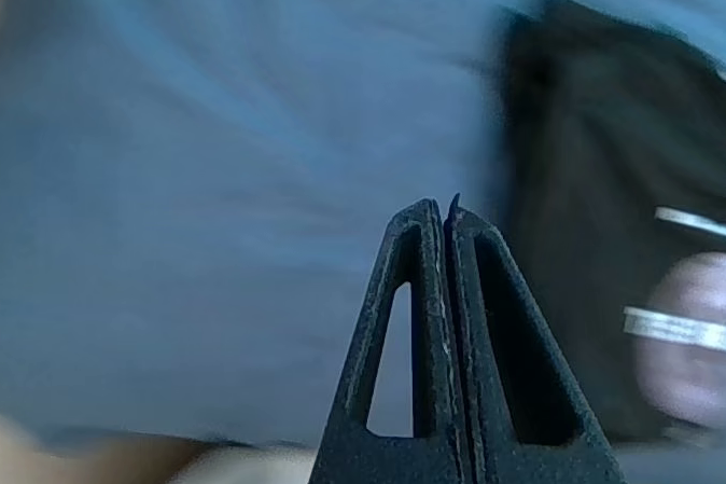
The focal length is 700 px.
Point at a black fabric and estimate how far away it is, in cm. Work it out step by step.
Position in the image: (619, 100)
Edge pixels: (620, 20), (630, 440)
Apparent size = sqrt((630 - 620)^2 + (440 - 20)^2) = 420 px
Real size ≈ 30.7 cm
Distance = focal length * real size / apparent size = 700 * 30.7 / 420 = 51.2 cm
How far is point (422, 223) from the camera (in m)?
0.118
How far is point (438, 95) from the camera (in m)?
0.462
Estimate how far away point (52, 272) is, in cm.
36.2
